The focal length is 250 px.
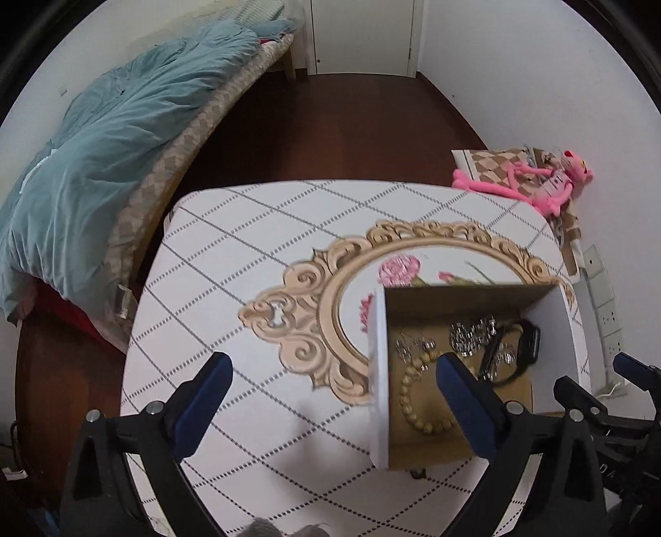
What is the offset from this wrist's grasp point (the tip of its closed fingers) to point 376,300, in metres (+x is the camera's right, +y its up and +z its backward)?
(0.029, 0.022, -0.032)

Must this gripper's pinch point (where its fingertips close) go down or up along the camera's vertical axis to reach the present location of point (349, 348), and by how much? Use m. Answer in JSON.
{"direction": "down", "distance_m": 0.025}

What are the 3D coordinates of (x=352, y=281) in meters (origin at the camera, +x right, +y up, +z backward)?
(0.019, -0.001, -0.250)

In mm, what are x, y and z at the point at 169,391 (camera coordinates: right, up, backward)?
(-165, -112, -199)

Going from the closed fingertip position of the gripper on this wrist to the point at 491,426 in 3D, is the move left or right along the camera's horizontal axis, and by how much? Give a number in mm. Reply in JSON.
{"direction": "right", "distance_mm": 50}

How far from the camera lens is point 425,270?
0.253m

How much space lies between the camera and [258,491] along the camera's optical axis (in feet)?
0.520

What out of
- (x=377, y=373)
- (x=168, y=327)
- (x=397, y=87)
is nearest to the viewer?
(x=377, y=373)

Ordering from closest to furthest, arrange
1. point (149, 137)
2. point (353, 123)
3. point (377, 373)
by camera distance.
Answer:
point (377, 373) < point (149, 137) < point (353, 123)

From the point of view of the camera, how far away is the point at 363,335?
0.225m

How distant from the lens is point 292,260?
264mm

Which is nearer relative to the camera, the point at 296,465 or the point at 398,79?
the point at 296,465

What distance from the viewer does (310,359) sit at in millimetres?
217

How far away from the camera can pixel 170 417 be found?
0.060m

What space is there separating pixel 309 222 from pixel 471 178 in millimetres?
645

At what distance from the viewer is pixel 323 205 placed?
29.8cm

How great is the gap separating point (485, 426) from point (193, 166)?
1406 millimetres

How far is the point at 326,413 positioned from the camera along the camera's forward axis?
19.4cm

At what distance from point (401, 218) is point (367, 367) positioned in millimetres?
173

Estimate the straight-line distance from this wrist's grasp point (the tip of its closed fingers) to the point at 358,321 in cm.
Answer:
10.4

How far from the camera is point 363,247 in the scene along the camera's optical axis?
0.268m

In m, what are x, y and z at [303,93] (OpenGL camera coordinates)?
(-0.206, 1.321, -1.422)

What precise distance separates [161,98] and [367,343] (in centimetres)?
61.0

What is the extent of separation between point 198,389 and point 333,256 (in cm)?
20.3

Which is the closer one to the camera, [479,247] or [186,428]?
[186,428]

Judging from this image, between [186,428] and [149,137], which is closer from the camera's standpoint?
[186,428]

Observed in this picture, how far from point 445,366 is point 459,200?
275 mm
